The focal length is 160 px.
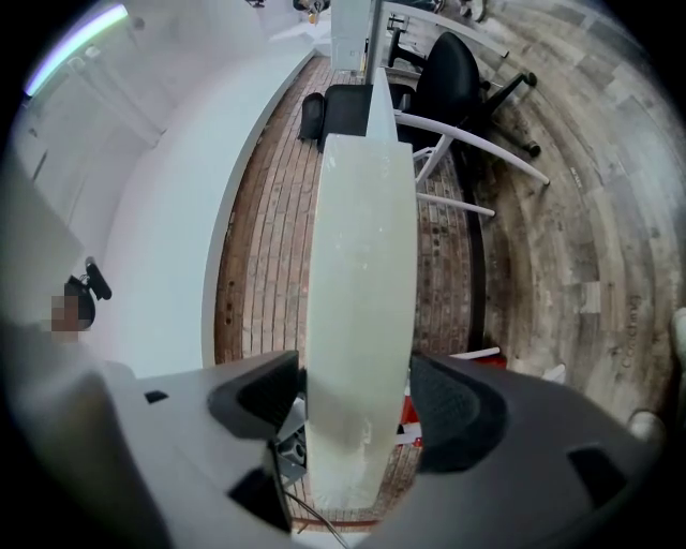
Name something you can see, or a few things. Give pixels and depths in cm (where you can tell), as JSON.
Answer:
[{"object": "folder", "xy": [359, 268], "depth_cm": 9.2}, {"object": "black office chair", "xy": [460, 64]}]

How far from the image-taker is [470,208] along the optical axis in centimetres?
73.6

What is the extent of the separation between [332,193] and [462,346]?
94.3 cm

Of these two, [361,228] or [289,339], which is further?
[289,339]

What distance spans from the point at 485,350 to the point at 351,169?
94.2cm

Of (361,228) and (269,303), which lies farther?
(269,303)

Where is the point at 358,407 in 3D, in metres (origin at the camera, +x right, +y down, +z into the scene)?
(0.006, 0.072, 0.073)

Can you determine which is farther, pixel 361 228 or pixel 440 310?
pixel 440 310

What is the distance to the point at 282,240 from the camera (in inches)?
30.63

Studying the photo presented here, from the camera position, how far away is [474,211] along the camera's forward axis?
30.39 inches

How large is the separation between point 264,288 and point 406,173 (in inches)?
31.75

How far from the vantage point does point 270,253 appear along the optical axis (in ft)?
2.519

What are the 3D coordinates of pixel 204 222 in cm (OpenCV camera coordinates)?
(-71.4, -26.2, 63.6)

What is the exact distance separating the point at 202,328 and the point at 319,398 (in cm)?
84.1

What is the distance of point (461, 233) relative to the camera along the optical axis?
759 mm

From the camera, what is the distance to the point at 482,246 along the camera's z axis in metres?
0.750

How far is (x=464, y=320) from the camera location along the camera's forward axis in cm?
70.3

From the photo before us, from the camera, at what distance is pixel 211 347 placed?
630 millimetres
